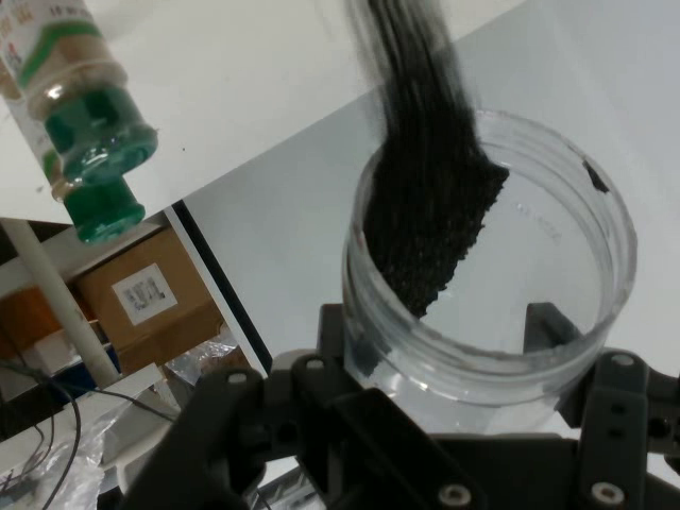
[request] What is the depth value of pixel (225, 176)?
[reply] 114.5 cm
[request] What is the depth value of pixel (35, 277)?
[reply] 110.7 cm
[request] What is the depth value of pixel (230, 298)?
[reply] 97.3 cm
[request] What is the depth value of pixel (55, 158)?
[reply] 32.1 cm
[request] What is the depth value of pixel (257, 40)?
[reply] 47.1 cm
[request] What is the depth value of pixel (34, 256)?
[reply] 110.3 cm
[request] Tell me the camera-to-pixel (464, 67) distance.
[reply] 107.0 cm
